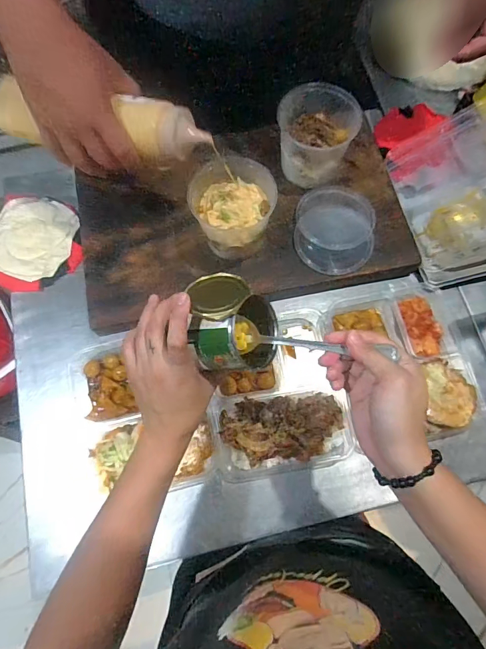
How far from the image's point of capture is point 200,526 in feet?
1.74

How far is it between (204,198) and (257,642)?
50.0 centimetres

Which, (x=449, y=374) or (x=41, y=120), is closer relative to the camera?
(x=41, y=120)

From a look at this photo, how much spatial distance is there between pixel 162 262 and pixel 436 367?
0.42 m

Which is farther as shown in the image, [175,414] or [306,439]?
[306,439]

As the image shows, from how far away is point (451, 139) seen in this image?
65.9cm

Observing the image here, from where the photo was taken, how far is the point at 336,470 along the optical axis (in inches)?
21.25

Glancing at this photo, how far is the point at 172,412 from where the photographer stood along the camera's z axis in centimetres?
38.2

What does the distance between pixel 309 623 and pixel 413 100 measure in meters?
0.80

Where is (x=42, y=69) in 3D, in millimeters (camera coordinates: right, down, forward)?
(-220, -281, 438)

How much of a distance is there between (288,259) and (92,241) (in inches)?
11.88

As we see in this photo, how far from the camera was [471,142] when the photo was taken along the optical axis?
25.24 inches

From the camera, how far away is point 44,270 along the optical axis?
63.4 cm

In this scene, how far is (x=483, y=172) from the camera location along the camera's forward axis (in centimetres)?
61.9

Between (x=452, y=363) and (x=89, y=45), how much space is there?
2.001ft

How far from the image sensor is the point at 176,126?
0.45 meters

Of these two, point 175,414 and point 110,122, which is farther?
point 110,122

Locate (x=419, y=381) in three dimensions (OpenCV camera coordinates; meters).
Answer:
(0.144, 0.046, 0.324)

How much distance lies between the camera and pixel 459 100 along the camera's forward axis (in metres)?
0.69

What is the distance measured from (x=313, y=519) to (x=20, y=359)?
482 millimetres

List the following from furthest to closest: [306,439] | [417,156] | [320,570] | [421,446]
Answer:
[417,156]
[306,439]
[320,570]
[421,446]

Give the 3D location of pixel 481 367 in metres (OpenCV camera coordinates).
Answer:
(0.367, 0.066, 0.612)

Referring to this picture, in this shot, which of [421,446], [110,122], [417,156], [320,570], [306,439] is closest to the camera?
[421,446]
